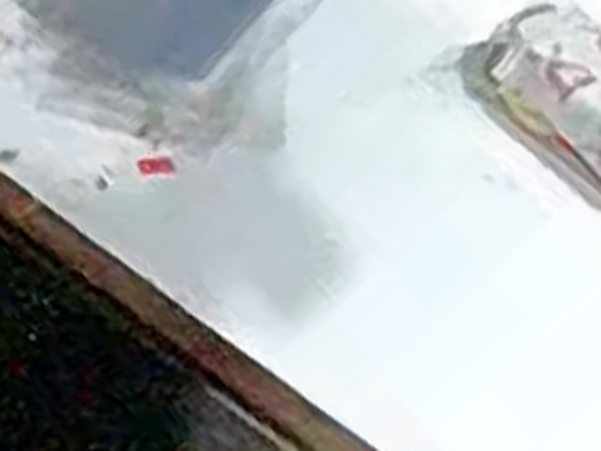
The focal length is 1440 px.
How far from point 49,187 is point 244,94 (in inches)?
5.43

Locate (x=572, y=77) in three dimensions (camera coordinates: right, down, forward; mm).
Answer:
(151, -83, 826)

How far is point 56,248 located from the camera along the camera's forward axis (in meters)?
0.797

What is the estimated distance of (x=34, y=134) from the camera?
0.826 meters

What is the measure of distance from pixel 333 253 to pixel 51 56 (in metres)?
0.212

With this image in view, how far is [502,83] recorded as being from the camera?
2.775 feet

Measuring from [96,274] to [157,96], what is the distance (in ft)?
0.427

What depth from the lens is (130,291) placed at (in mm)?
779

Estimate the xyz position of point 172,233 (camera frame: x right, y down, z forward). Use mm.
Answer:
(-72, 5, 814)

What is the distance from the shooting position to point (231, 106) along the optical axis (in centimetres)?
86.7

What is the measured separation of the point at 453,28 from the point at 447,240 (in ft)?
0.534

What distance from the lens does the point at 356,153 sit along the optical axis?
0.844 m

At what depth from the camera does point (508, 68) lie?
0.843 m

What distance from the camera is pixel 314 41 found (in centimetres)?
90.1

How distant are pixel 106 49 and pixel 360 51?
0.514 feet

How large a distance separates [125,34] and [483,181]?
0.767 feet

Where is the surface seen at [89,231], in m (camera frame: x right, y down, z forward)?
(-0.119, 0.004, 0.805)

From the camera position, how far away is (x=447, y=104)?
2.850 feet
